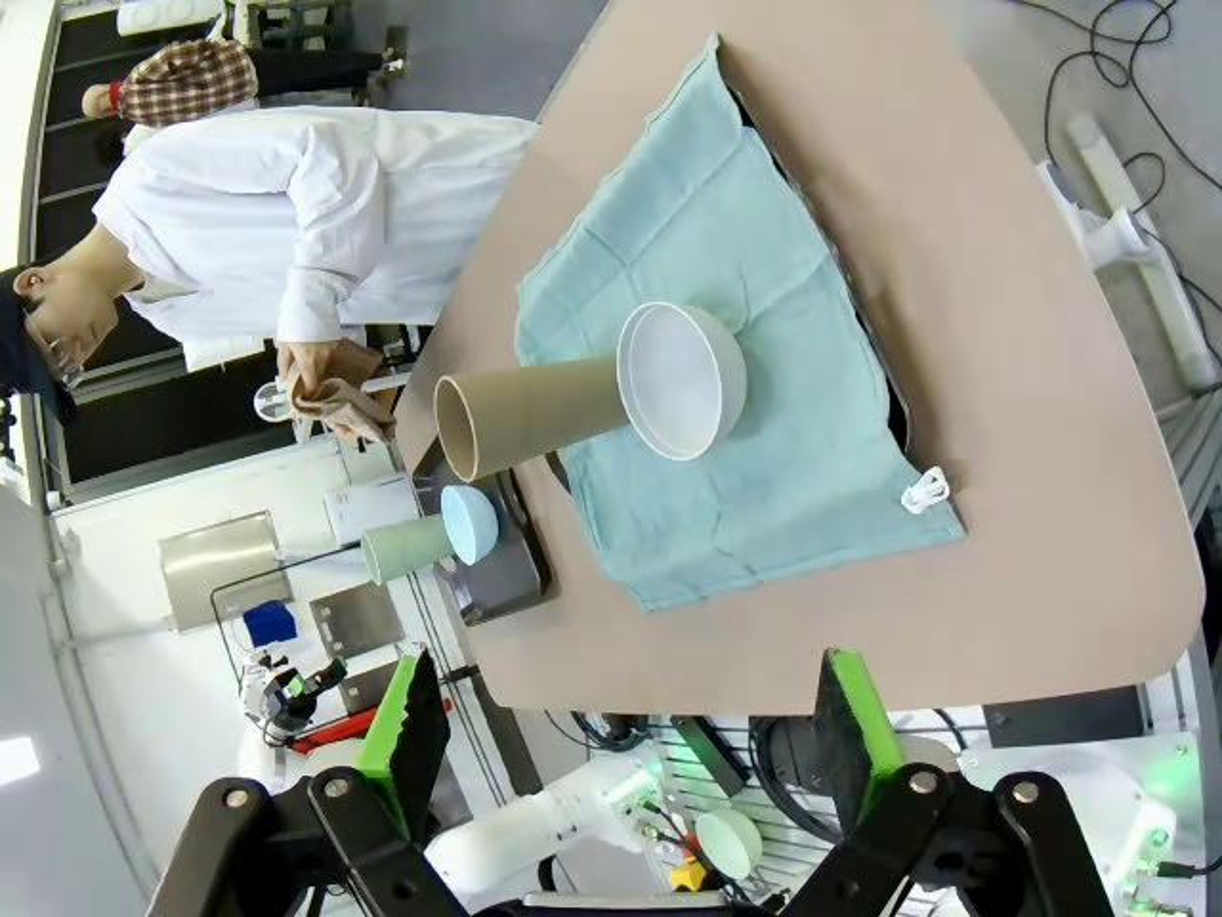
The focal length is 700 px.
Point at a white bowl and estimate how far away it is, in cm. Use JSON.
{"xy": [680, 371], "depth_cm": 51.8}
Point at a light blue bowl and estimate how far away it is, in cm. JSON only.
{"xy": [468, 514], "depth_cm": 90.2}
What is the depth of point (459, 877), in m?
0.86
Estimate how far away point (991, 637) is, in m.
0.40
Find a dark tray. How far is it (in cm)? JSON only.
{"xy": [510, 581], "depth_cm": 96.8}
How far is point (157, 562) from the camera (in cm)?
375.5
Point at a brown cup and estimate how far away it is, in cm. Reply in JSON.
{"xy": [503, 419], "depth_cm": 52.7}
